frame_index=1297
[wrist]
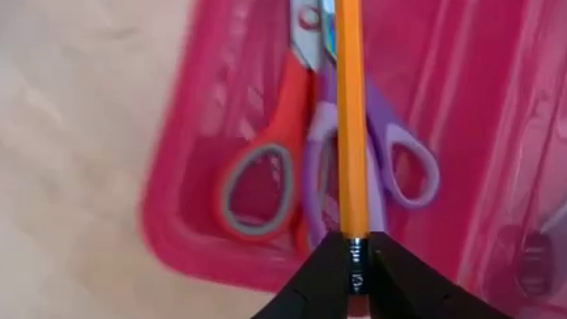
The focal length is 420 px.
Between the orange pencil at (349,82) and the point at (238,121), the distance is 3.9 in.
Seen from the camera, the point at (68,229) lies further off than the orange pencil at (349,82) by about 3.2 in.
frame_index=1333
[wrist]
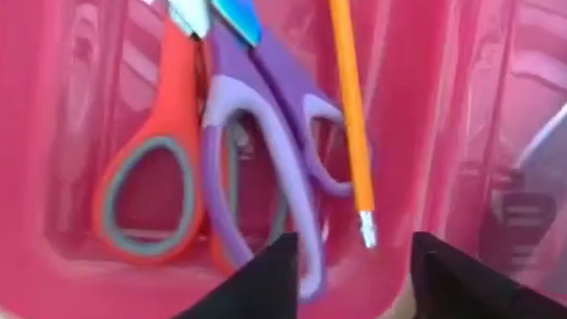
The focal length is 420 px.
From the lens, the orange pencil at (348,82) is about 6.7 in away.
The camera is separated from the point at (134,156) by 6.2 in.
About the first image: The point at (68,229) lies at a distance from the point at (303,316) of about 6.6 in.
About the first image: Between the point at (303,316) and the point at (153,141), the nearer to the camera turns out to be the point at (303,316).
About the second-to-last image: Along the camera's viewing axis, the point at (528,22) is 8.5 in out.
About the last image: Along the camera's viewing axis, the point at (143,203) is 6.5 in out.
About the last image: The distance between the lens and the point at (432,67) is 6.5 in.
